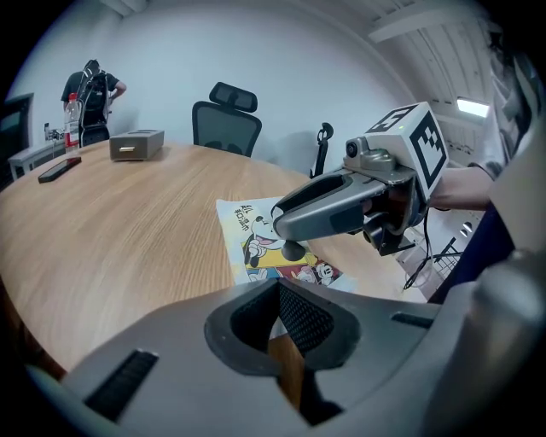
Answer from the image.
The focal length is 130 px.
(1) Figure out whether the spot at pixel column 213, row 290 or the spot at pixel column 287, row 204 is nearer the camera.
Solution: the spot at pixel column 213, row 290
(2) Where in the image can you see an office chair?
Solution: column 223, row 116
